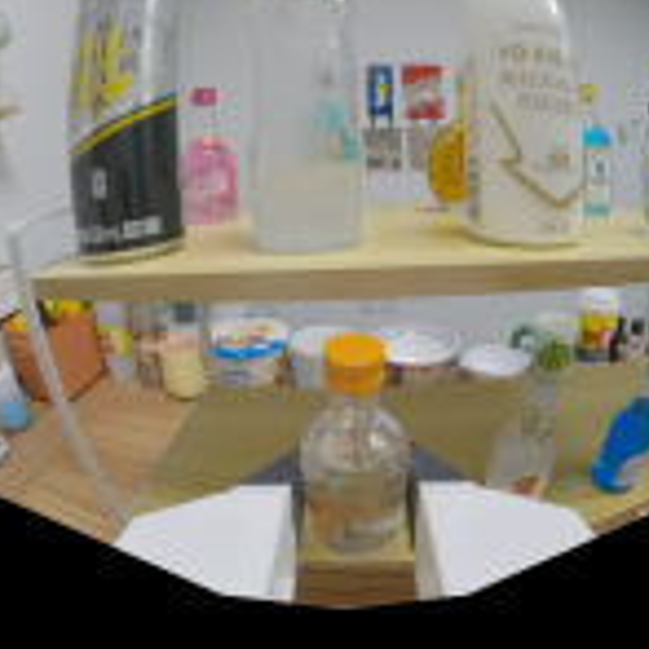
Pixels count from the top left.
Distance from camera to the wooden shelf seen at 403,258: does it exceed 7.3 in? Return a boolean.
false
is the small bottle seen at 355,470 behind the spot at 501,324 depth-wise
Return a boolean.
false
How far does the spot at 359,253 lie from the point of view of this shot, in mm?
It's 136 mm away.
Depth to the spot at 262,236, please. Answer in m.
It's 0.143 m away.
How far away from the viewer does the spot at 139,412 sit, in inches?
About 23.3 in.
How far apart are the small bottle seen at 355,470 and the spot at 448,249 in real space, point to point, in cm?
About 8.4 cm.
